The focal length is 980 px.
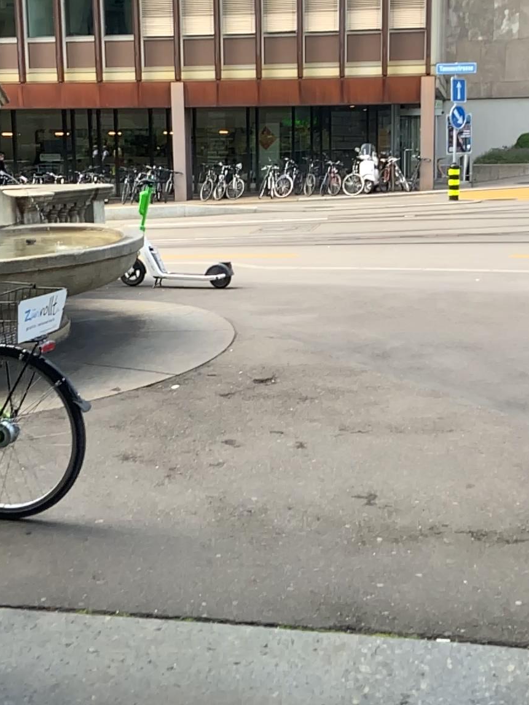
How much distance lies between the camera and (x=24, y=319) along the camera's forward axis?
3745 mm

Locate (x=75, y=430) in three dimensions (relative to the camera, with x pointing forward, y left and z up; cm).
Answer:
(400, 76, -31)

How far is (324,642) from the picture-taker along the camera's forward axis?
2.95 metres

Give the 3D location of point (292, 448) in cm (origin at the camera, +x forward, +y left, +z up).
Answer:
(471, -13, -46)

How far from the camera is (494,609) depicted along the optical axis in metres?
3.11

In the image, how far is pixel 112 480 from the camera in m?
4.33

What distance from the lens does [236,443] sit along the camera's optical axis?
15.7 feet

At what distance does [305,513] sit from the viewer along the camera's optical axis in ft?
12.9

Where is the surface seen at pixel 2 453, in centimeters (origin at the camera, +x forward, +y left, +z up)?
(463, 122, -46)

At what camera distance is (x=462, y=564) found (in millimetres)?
3436

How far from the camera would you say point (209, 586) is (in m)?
3.32

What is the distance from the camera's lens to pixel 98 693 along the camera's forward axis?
2706mm
